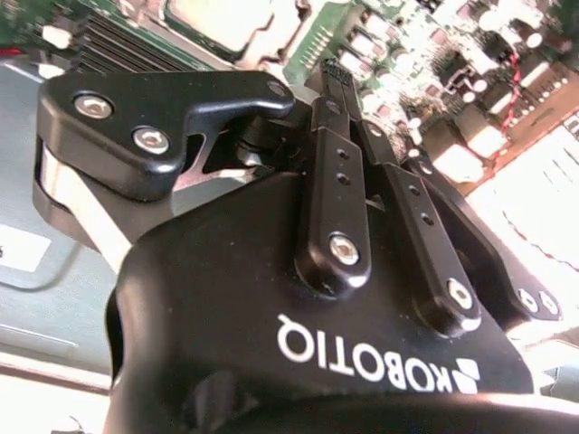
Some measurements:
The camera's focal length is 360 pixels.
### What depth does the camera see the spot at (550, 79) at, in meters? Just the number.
0.178

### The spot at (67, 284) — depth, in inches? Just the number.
5.5

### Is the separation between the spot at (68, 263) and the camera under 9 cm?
No.

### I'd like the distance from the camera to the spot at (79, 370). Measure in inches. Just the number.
4.7

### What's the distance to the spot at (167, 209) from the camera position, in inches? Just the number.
2.8

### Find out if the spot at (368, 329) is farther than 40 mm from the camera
Yes.

